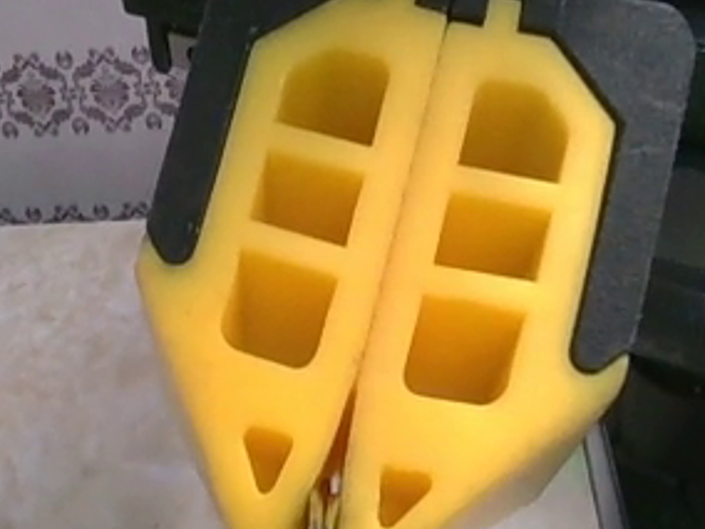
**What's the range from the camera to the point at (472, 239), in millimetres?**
About 104 mm.

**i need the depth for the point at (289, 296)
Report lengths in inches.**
The camera is 4.1 in from the point at (289, 296).

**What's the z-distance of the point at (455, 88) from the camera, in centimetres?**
The depth is 10.3 cm.

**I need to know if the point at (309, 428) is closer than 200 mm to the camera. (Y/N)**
Y

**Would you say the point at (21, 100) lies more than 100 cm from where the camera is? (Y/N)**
N

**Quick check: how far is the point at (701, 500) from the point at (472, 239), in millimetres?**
Around 385 mm, point to point.

